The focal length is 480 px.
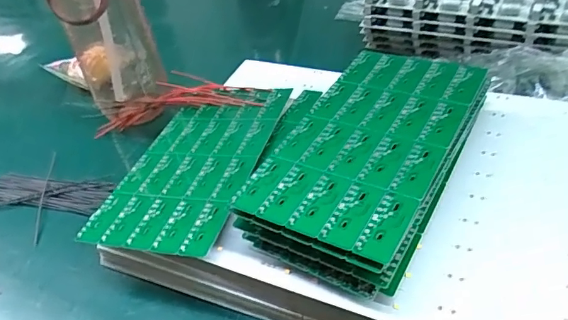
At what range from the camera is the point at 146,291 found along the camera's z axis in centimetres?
33.3

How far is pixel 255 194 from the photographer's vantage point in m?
0.285

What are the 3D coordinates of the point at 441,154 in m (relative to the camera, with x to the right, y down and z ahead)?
(0.095, -0.004, 0.289)

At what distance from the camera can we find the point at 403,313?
0.843 feet

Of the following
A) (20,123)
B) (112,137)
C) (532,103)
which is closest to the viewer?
(532,103)

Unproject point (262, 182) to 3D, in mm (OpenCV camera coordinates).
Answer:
(-13, 14, 292)

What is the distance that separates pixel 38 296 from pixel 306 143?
219mm

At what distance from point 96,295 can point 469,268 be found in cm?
24.7

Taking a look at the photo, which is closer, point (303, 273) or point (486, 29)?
point (303, 273)

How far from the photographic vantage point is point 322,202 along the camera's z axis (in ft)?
0.895

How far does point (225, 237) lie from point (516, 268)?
0.574ft

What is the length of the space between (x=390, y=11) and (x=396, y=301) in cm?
33.6

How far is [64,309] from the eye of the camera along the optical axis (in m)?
0.328

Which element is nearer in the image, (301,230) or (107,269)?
(301,230)

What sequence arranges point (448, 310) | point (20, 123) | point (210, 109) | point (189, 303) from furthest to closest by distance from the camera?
point (20, 123) → point (210, 109) → point (189, 303) → point (448, 310)

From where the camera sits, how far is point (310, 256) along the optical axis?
0.267m

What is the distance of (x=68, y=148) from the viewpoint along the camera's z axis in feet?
1.577

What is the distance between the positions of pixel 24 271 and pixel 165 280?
0.117 meters

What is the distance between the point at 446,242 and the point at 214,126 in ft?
0.678

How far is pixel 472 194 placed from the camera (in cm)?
31.7

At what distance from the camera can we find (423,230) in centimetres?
28.4

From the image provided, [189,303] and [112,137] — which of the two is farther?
[112,137]

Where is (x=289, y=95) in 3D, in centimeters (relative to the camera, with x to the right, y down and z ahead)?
(0.5, -5.7, 42.1)
